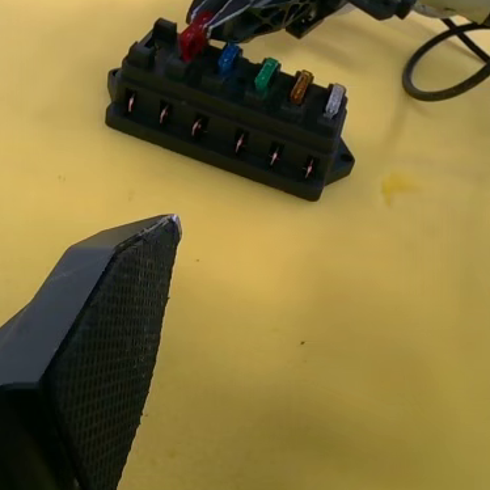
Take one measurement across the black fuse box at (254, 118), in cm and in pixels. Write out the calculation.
Actual size ≈ 10.8 cm
Endpoints: (121, 67), (353, 156)
Size in the image = sqrt((353 - 121)^2 + (156 - 67)^2) = 248 px
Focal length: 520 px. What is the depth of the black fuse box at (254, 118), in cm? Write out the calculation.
Distance = focal length * actual size / size in the image = 520 * 10.8 / 248 = 22.6 cm
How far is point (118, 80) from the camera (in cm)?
21.2
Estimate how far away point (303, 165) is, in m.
0.218
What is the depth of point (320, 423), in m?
0.156
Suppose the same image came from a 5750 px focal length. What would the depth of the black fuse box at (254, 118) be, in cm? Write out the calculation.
Distance = focal length * actual size / size in the image = 5750 * 10.8 / 248 = 250.4 cm
